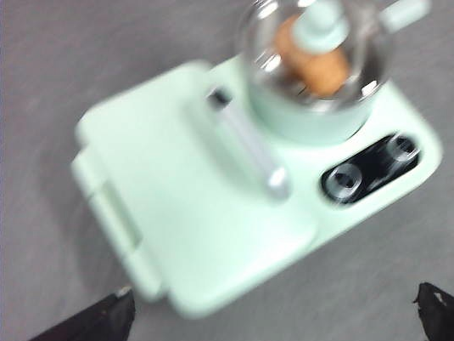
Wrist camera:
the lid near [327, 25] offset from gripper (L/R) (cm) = right by 5
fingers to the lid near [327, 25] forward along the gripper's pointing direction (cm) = 28
